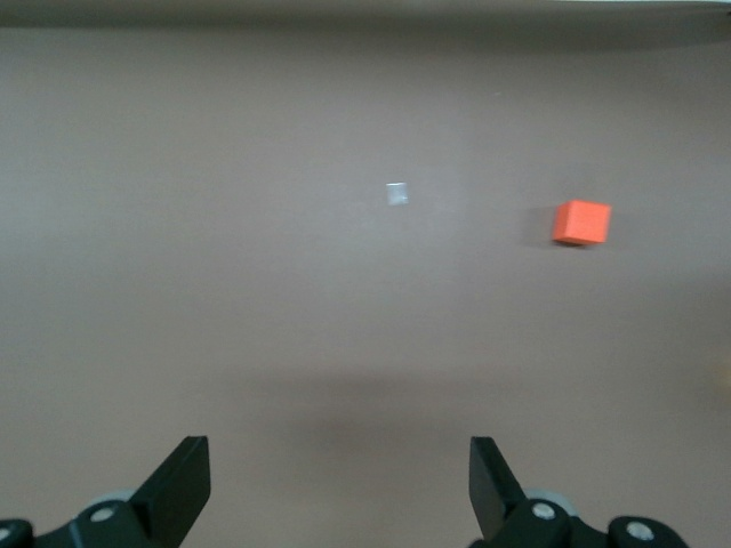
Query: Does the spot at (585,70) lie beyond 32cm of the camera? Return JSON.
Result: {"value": true}
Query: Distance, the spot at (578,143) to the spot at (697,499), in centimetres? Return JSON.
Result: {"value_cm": 52.8}
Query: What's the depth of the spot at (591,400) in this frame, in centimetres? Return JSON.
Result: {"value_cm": 61.9}
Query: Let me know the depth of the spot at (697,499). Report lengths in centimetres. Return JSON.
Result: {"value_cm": 62.0}
